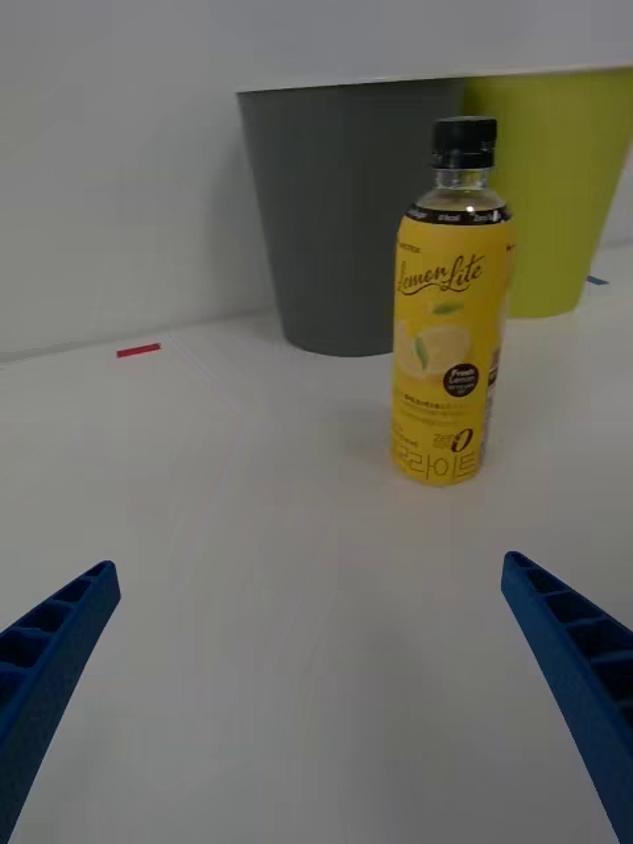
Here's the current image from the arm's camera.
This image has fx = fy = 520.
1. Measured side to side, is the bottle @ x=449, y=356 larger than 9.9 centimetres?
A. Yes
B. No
B.
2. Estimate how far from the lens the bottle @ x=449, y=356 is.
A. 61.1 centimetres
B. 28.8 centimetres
B.
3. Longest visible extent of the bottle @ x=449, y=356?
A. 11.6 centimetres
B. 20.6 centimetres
B.
